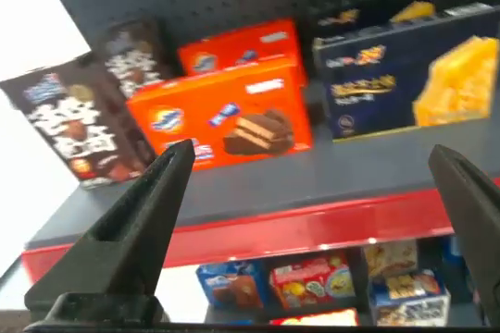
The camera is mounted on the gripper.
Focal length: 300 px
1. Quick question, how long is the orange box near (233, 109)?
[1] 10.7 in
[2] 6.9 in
[2]
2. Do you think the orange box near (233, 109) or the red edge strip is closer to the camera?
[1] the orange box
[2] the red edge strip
[2]
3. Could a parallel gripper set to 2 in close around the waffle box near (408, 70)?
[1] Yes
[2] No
[2]
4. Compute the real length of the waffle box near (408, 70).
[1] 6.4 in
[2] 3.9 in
[1]
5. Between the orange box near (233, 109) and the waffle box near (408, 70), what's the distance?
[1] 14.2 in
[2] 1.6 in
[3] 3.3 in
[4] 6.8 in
[4]
